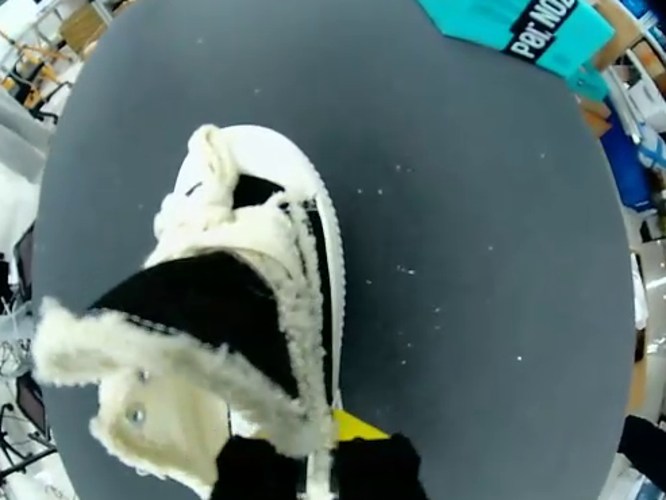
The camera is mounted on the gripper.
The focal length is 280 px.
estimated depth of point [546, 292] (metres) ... 0.185
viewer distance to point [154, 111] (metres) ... 0.207
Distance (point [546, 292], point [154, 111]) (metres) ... 0.379
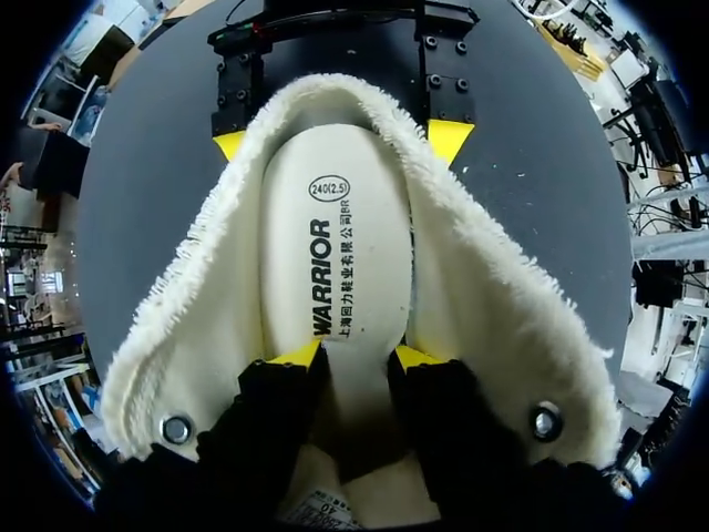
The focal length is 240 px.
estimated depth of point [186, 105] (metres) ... 0.125
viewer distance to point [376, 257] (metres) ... 0.095
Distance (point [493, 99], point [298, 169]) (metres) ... 0.136
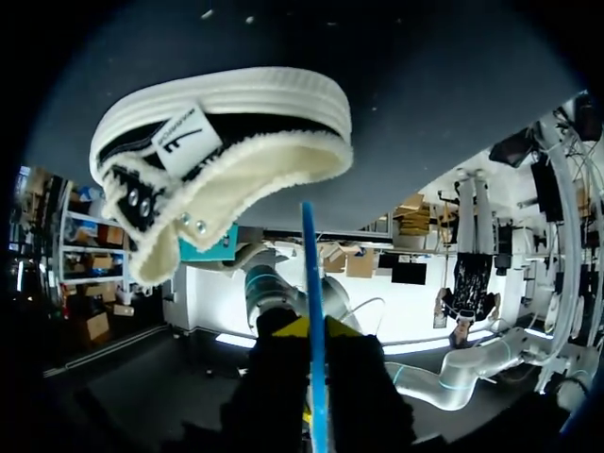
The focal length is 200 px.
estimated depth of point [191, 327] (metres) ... 3.437
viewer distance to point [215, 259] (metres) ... 0.597
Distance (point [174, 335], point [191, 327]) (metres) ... 0.531
